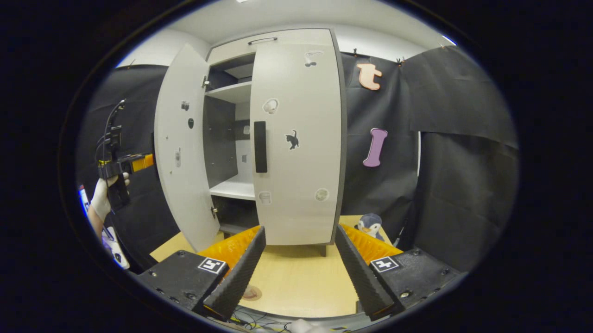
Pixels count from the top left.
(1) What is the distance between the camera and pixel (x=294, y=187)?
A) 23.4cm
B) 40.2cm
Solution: B
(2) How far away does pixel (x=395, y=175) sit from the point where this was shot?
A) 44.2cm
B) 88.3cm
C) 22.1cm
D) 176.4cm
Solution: B
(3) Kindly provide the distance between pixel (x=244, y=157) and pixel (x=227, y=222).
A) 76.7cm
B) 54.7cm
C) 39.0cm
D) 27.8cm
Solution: C
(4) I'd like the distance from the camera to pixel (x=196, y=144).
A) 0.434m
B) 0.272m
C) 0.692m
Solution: A
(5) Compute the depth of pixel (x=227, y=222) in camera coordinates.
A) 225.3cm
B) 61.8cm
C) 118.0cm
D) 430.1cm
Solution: B
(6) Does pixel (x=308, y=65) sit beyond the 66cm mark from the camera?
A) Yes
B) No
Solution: B
